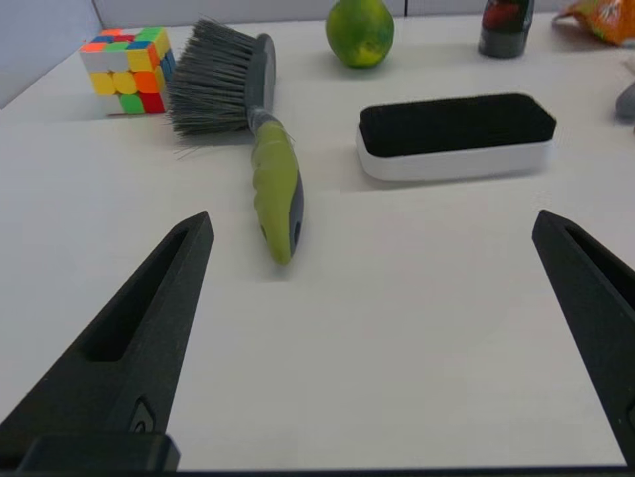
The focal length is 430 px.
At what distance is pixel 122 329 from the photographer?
85 millimetres

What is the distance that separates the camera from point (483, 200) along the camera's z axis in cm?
26.7

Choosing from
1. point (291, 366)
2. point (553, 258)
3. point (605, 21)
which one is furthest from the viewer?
point (605, 21)

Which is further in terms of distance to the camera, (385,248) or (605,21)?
(605,21)

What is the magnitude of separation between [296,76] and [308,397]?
345mm

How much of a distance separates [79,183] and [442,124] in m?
0.259

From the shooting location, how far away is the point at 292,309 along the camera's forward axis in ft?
0.706

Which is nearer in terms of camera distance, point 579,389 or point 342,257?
point 579,389

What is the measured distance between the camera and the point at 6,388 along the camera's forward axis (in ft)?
0.647

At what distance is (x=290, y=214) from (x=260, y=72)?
0.165 m

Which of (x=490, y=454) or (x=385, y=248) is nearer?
(x=490, y=454)

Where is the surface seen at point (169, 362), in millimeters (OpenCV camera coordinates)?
(-30, 25, 89)

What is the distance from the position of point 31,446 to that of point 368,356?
14.6cm

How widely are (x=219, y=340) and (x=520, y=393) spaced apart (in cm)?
13.7

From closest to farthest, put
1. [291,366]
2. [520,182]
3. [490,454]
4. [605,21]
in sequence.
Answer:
[490,454] < [291,366] < [520,182] < [605,21]

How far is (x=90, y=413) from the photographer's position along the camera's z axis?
0.215ft

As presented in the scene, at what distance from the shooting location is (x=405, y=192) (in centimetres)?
27.9

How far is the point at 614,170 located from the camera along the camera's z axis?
279 millimetres

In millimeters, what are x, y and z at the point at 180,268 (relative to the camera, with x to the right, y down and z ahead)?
(-31, 7, 98)

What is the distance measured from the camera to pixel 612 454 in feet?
0.491

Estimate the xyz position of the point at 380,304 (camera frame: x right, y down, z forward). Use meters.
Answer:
(0.032, 0.033, 0.213)

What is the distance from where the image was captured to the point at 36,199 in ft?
1.010
